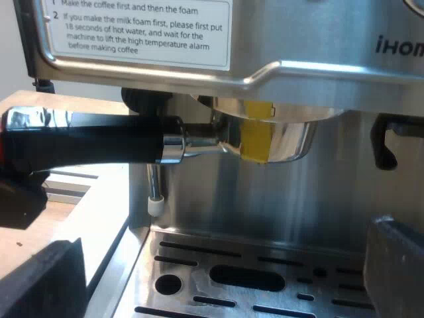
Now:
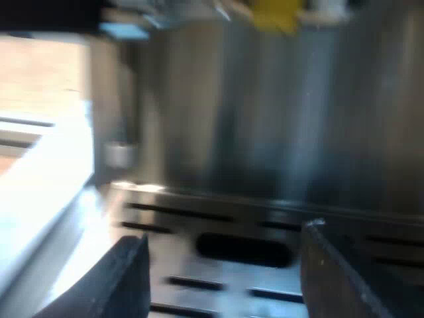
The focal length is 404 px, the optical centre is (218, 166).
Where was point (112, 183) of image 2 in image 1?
[146, 226]
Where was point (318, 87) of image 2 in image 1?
[301, 160]
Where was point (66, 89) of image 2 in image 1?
hidden
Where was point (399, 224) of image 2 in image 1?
[364, 260]
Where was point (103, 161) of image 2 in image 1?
[140, 209]
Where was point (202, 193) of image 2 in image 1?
[214, 234]
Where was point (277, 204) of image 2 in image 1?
[272, 244]
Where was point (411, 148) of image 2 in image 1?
[369, 203]
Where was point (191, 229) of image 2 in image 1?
[208, 262]
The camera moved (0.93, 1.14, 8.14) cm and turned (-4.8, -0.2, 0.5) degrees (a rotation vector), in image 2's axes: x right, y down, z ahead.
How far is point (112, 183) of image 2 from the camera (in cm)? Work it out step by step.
Match in image 1: (146, 226)
Lens distortion: small
Without the rotation = (146, 226) rotated by (4.8, 0.2, -0.5) degrees = (148, 192)
Parallax in x = 148 - 112 = 36 px
Pixels from centre = 148 - 218 = -70 px
Depth = (focal length * move right - pixels from centre * move ahead) / parallax = (404 * 0.93 - (-70) * 8.14) / 36 = (375.72 - (-569.8)) / 36 = 945.52 / 36 = 26.3 cm
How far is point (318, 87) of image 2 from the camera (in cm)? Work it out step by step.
Match in image 1: (301, 160)
Lens distortion: small
Without the rotation = (301, 160) rotated by (4.8, 0.2, -0.5) degrees = (303, 125)
Parallax in y = 125 - 87 = 38 px
Pixels from centre = 125 - 166 = -41 px
Depth = (focal length * move down - pixels from centre * move ahead) / parallax = (404 * 1.14 - (-41) * 8.14) / 38 = (460.56 - (-333.74)) / 38 = 794.3 / 38 = 20.9 cm
